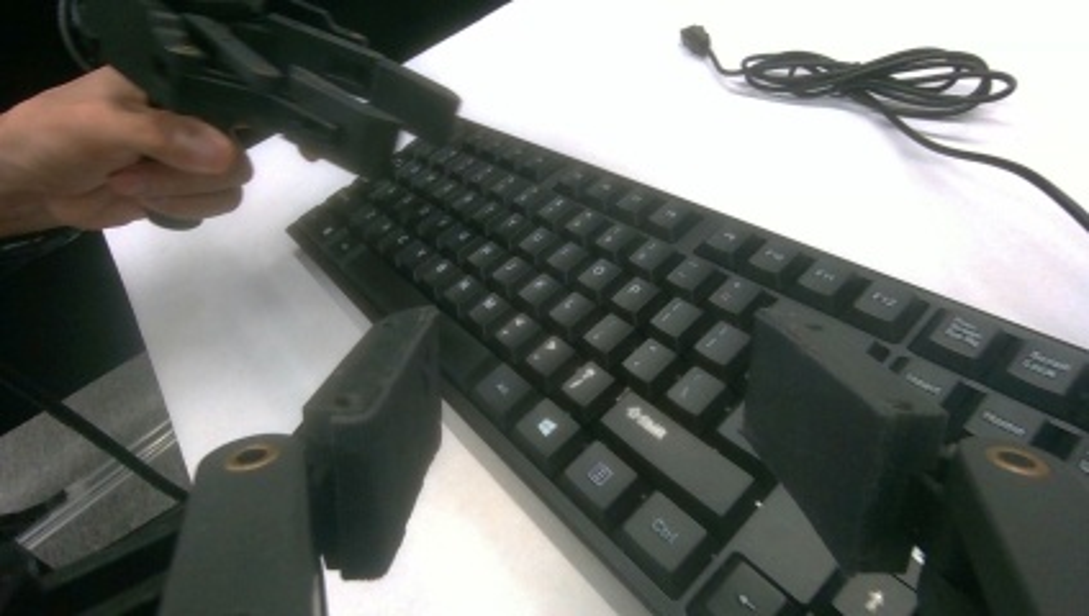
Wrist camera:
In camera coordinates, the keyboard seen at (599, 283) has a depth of 0.211m.
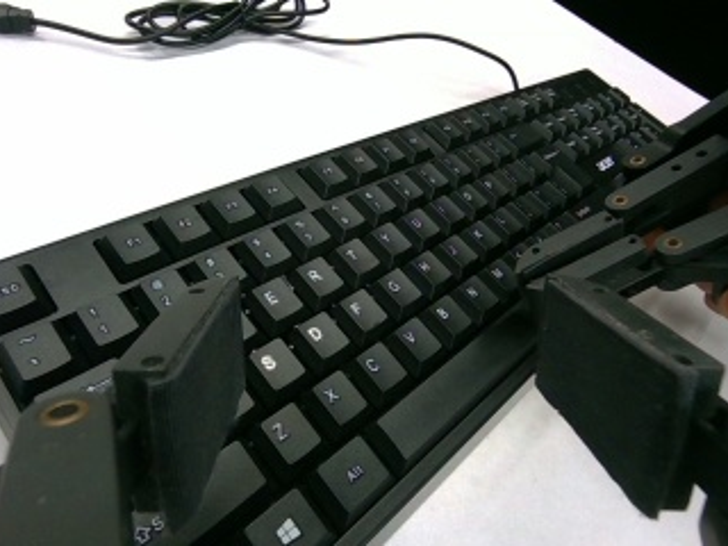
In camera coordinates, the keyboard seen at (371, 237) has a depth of 0.196m.
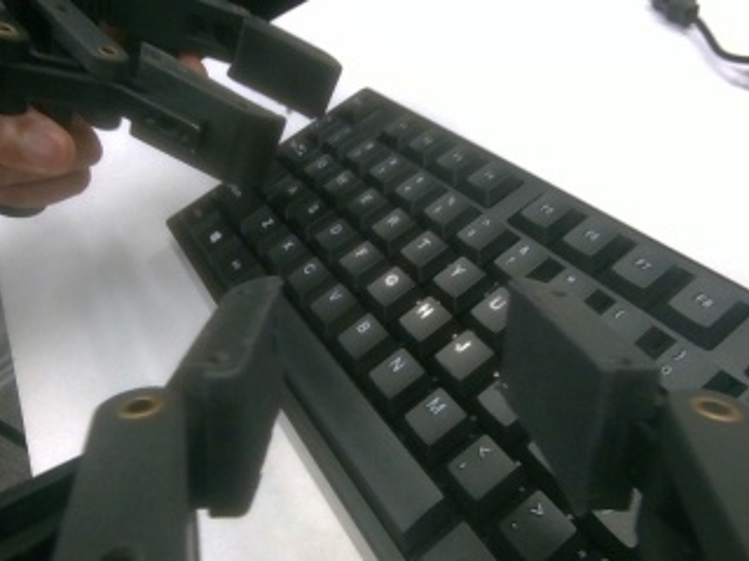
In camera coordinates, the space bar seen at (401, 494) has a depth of 0.136m.
